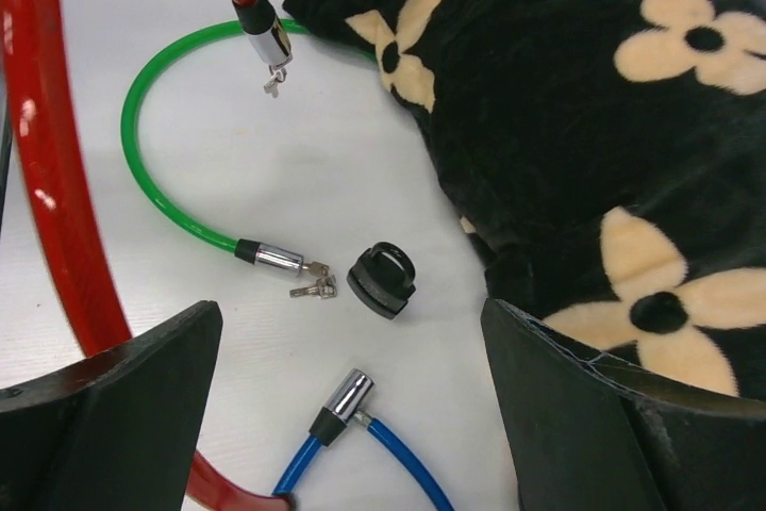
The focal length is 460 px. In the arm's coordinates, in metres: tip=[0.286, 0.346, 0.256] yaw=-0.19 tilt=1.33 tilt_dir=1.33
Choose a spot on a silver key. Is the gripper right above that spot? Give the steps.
Silver key: at (322, 290)
Going straight down, the gripper lands at: (295, 404)
Offset right in the image ≈ 0.018 m
Offset up in the image ≈ 0.097 m
Image right, in the arm's axes = (cos(yaw), sin(yaw)) = (cos(-0.19), sin(-0.19)) = (0.982, -0.189)
Image up, in the arm's axes = (-sin(yaw), cos(yaw)) = (0.189, 0.982)
Move = offset right × image right + offset up × image up = 0.018 × (0.982, -0.189) + 0.097 × (0.189, 0.982) = (0.036, 0.092) m
New position = tip + move = (0.286, 0.346) + (0.036, 0.092) = (0.322, 0.438) m
Distance to move = √(0.036² + 0.092²) = 0.099 m
Lined up (within 0.02 m)? 0.099 ≥ 0.02, so no
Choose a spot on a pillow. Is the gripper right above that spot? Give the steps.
Pillow: at (611, 112)
Going straight down, the gripper lands at: (295, 404)
Offset right in the image ≈ 0.195 m
Offset up in the image ≈ 0.179 m
Image right, in the arm's axes = (cos(yaw), sin(yaw)) = (cos(-0.19), sin(-0.19)) = (0.982, -0.189)
Image up, in the arm's axes = (-sin(yaw), cos(yaw)) = (0.189, 0.982)
Move = offset right × image right + offset up × image up = 0.195 × (0.982, -0.189) + 0.179 × (0.189, 0.982) = (0.225, 0.139) m
New position = tip + move = (0.286, 0.346) + (0.225, 0.139) = (0.511, 0.485) m
Distance to move = √(0.225² + 0.139²) = 0.264 m
Lined up (within 0.02 m)? 0.264 ≥ 0.02, so no
